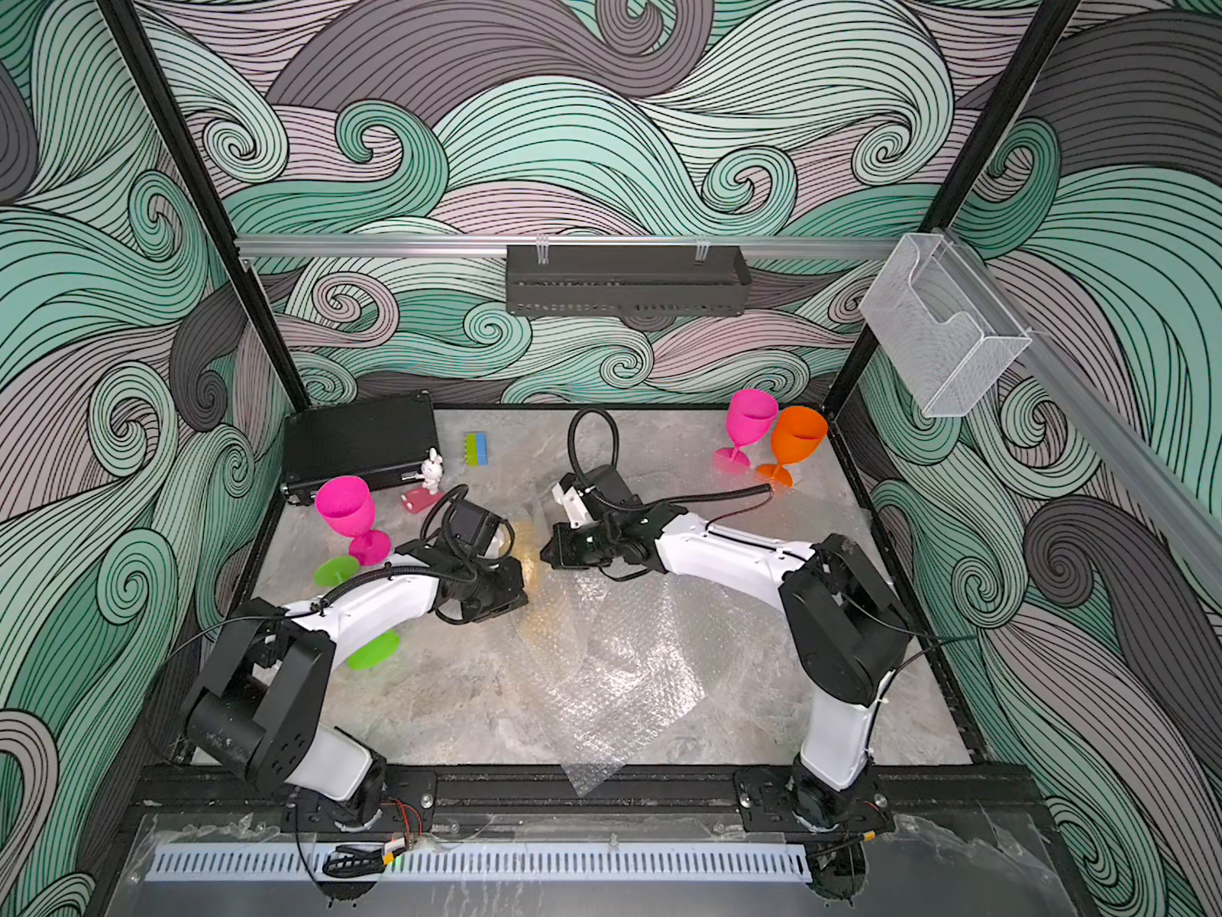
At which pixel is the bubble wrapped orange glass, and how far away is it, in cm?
(798, 433), 97.9 cm
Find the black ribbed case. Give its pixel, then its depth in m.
(386, 437), 1.197 m
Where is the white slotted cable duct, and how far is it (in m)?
(771, 860), 0.710 m
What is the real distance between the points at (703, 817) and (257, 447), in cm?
98.3
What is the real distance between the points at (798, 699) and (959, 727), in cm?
23.2
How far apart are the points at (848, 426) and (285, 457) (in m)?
1.184
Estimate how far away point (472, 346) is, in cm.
116.5
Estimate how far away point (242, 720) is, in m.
0.438
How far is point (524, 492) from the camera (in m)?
1.084
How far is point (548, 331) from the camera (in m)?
1.127
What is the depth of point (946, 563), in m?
0.936
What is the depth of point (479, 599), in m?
0.761
